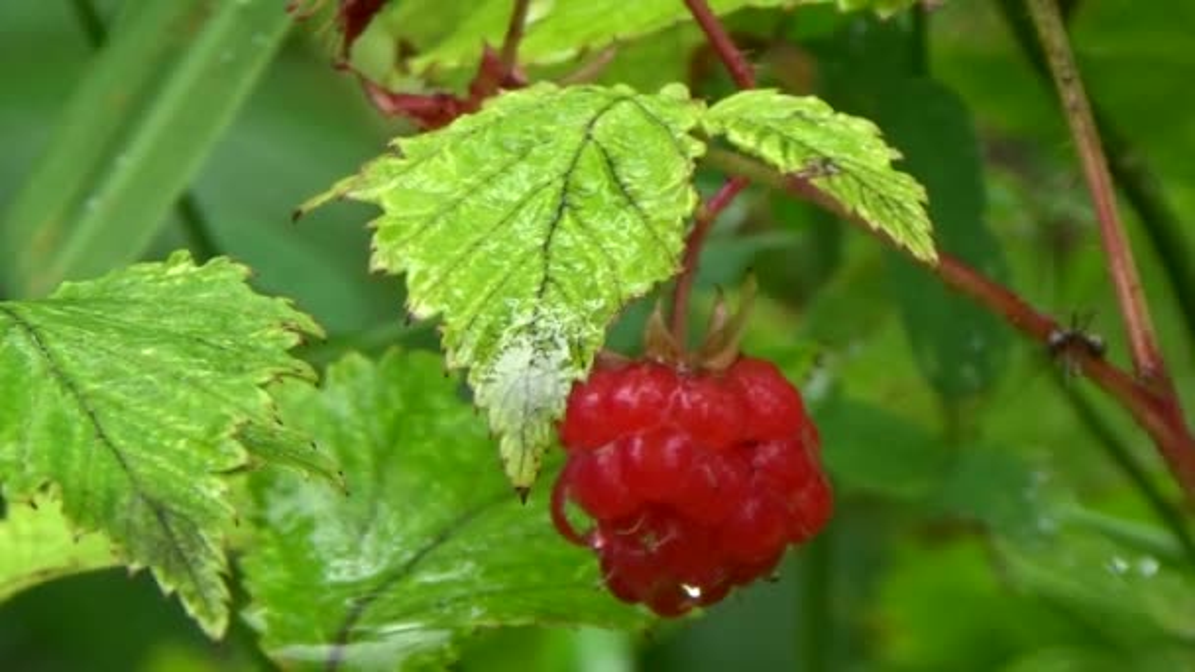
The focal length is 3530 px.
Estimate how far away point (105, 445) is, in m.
0.20
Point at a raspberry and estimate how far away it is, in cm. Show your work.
Position in the image: (688, 478)
Edge pixels: (555, 488), (820, 470)
Span in pixels = √((820 - 555)² + (488 - 470)²) = 266 px
True span ≈ 1.6 cm
Distance from the camera = focal length × true span / span in pixels = 3530 × 1.6 / 266 = 21.2 cm
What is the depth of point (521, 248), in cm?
20.4
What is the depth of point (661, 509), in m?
0.22
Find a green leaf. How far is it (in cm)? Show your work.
Position in the image: (535, 238)
Edge pixels: (468, 380), (614, 89)
Span in pixels = √((614 - 468)² + (380 - 89)²) = 326 px
True span ≈ 1.9 cm
Distance from the camera = focal length × true span / span in pixels = 3530 × 1.9 / 326 = 20.6 cm
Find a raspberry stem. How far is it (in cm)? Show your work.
Position in the image: (696, 252)
Edge pixels: (673, 336), (732, 177)
Span in pixels = √((732 - 673)² + (336 - 177)²) = 170 px
True span ≈ 1.1 cm
Distance from the camera = focal length × true span / span in pixels = 3530 × 1.1 / 170 = 22.8 cm
